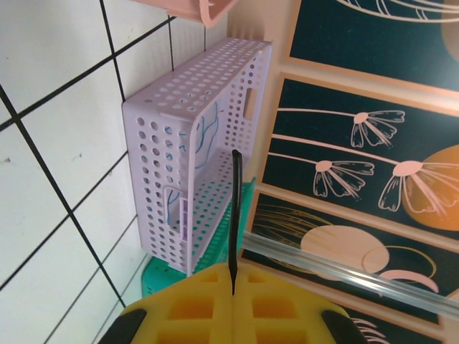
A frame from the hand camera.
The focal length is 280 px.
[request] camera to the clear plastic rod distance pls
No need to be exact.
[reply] 84 cm
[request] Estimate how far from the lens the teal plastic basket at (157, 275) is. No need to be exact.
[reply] 43 cm
